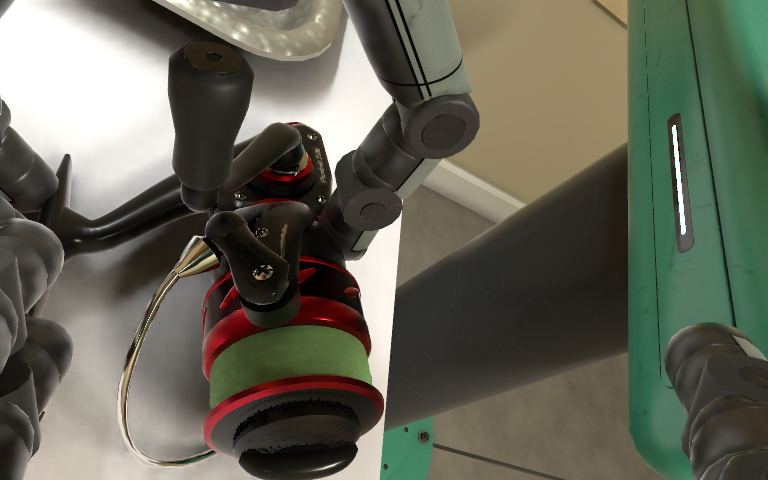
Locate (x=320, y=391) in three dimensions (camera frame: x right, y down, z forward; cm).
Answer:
(-1.5, 3.5, 13.3)

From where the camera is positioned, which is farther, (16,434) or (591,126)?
(591,126)

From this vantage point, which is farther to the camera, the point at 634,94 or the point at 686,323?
the point at 634,94

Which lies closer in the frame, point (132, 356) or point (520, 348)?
point (132, 356)

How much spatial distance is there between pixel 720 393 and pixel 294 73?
0.22 meters

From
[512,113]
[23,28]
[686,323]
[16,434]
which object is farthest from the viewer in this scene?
[512,113]

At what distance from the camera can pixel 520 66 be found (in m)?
1.15

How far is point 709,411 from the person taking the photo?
0.10 m

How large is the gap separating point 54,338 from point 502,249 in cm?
45.6

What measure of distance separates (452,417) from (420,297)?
64.8 cm

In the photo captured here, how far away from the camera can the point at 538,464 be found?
1.27 metres

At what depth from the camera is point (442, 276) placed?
2.011ft

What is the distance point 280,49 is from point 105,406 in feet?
0.49

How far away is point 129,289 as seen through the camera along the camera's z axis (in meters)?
0.18

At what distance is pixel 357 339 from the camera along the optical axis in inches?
6.02

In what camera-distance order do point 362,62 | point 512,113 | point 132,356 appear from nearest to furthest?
1. point 132,356
2. point 362,62
3. point 512,113

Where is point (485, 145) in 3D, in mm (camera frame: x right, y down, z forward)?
(240, -224, 1346)

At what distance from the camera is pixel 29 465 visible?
14.7 centimetres

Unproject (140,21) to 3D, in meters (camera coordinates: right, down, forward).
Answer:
(-0.098, -0.088, 0.229)

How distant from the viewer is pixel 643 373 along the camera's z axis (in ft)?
0.77

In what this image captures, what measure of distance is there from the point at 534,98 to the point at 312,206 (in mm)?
1124

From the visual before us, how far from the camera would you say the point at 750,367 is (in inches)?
4.18

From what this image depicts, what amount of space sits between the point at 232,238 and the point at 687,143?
0.25 metres
